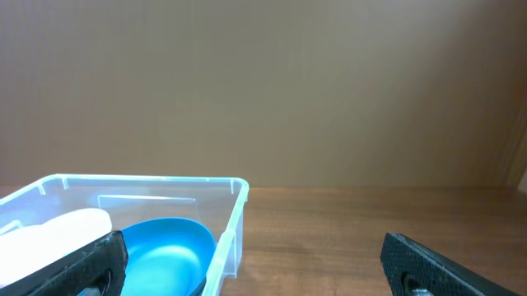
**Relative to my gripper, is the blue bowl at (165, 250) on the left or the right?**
Left.

